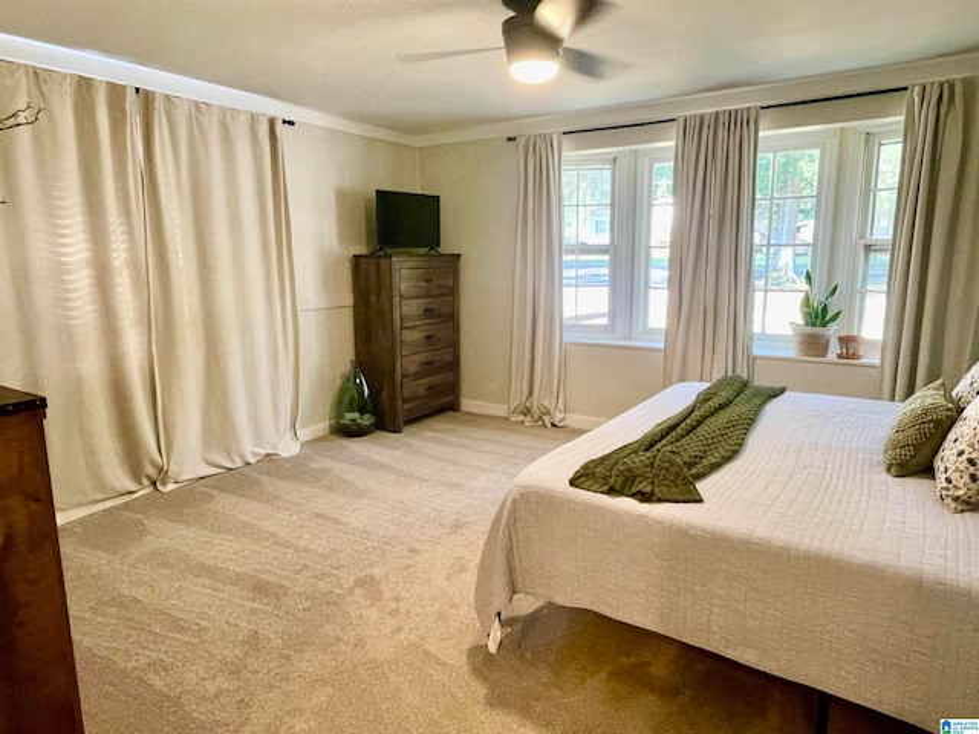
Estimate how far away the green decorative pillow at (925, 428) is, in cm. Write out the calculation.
Opposite edges: (943, 381), (892, 476)
Physical size ≈ 33.3 cm
Size in the image = √((943 - 892)² + (476 - 381)²) = 108 px
Focal length ≈ 600 px
Depth = focal length · physical size / size in the image = 600 · 33.3 / 108 = 185.0 cm
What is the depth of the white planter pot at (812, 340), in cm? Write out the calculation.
Opposite edges: (792, 337), (833, 337)
Physical size ≈ 25.3 cm
Size in the image = 833 - 792 = 41 px
Depth = focal length · physical size / size in the image = 600 · 25.3 / 41 = 370.2 cm
